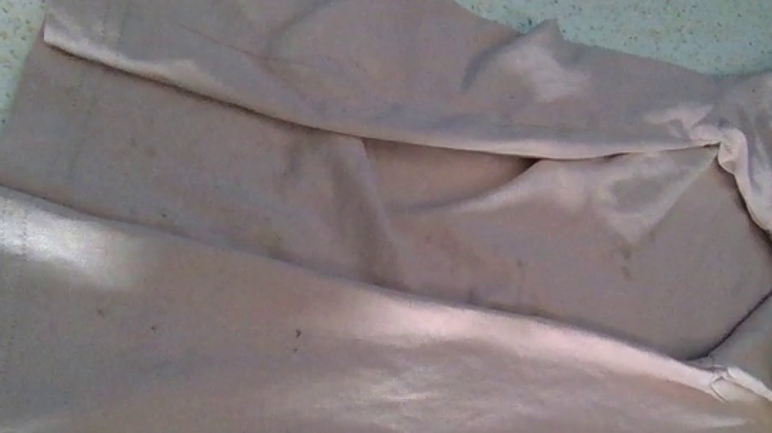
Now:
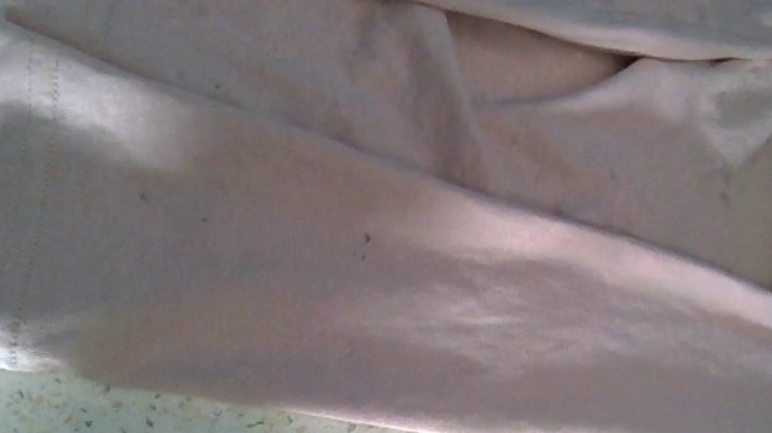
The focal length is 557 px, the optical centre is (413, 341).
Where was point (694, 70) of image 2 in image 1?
[589, 166]
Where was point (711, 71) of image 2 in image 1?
[605, 166]
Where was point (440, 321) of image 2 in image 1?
[366, 400]
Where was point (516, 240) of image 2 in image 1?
[433, 324]
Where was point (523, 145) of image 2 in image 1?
[436, 242]
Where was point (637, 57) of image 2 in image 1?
[537, 159]
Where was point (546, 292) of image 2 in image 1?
[462, 368]
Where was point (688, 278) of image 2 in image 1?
[596, 345]
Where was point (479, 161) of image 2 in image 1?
[397, 259]
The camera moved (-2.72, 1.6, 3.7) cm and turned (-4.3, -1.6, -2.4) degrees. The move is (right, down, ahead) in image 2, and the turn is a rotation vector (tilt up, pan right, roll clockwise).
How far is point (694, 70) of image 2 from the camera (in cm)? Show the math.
In image 1: (589, 166)
Lens distortion: small
With the camera's turn undone = (589, 166) rotated by (4.3, 1.6, 2.4) degrees = (620, 125)
Disparity in x = 620 − 694 = -74 px
Pixels from centre = 620 − 413 = 207 px
Depth = (focal length × move right − pixels from centre × move ahead) / disparity = (557 × (-2.72) − 207 × 3.7) / (-74) = (-1515.04 − 765.9) / (-74) = -2280.94 / (-74) = 30.8 cm
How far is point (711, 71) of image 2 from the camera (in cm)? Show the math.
In image 1: (605, 166)
Lens distortion: small
With the camera's turn undone = (605, 166) rotated by (4.3, 1.6, 2.4) degrees = (636, 126)
Disparity in x = 636 − 711 = -75 px
Pixels from centre = 636 − 413 = 223 px
Depth = (focal length × move right − pixels from centre × move ahead) / disparity = (557 × (-2.72) − 223 × 3.7) / (-75) = (-1515.04 − 825.1) / (-75) = -2340.14 / (-75) = 31.2 cm
